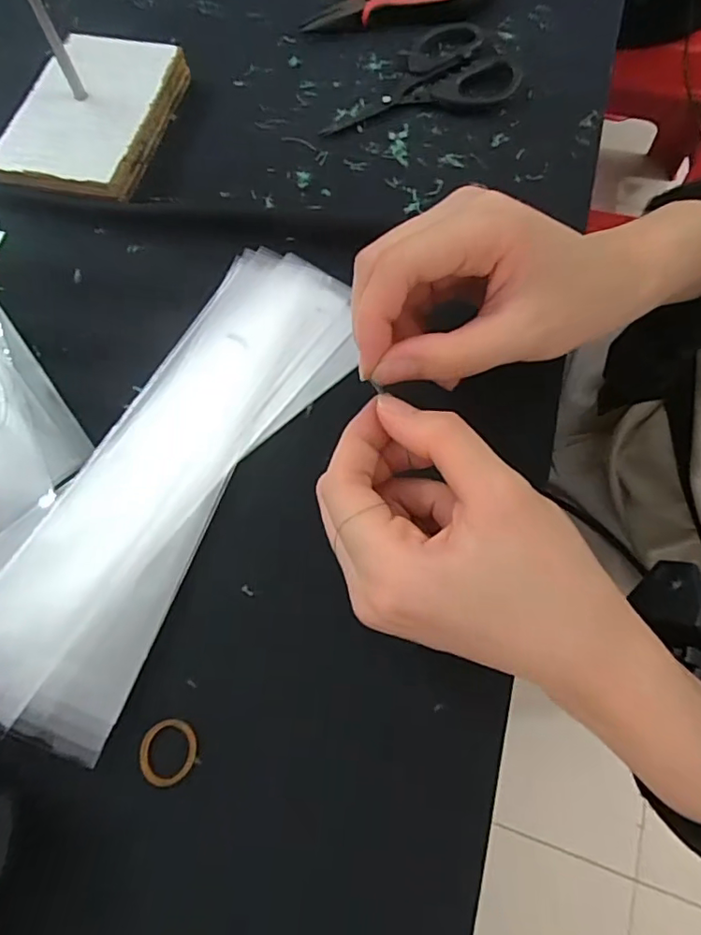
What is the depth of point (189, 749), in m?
0.192
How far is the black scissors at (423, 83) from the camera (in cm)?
31.3
